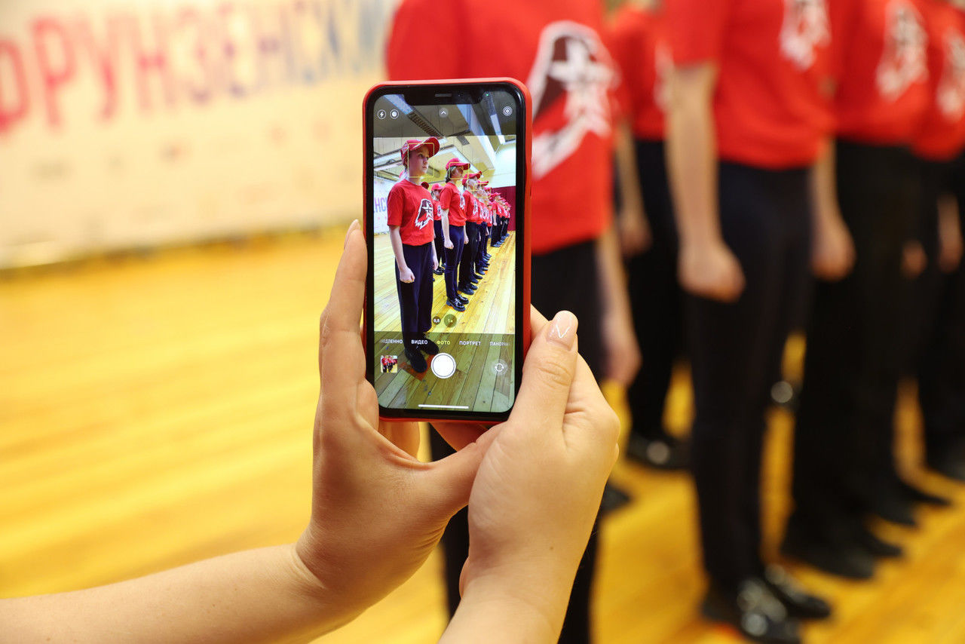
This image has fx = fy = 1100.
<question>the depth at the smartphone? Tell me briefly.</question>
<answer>Approximately 19.1 inches.</answer>
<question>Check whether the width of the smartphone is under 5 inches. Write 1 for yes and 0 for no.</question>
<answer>1</answer>
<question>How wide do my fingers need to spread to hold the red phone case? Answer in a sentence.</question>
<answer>It's about 2.8 inches across.</answer>
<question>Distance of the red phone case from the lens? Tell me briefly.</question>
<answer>19.1 inches.</answer>
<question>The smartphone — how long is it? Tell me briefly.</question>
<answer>Probably 5.9 inches.</answer>
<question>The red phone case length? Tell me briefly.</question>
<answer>Roughly 6.0 inches.</answer>
